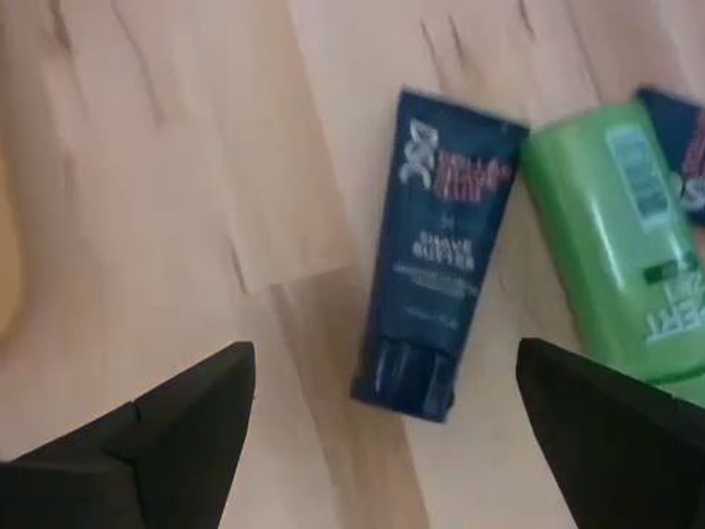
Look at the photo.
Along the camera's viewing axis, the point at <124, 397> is 14.9 cm out.
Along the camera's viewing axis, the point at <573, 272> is 14.6 cm out.
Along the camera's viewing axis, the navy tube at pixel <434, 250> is 13.9 cm out.
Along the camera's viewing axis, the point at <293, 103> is 16.6 cm out.
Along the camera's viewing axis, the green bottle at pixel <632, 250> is 13.5 cm out.
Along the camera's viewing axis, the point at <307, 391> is 15.1 cm out.
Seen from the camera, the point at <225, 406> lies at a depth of 8.5 cm.
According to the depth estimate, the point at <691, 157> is 15.4 cm from the camera.
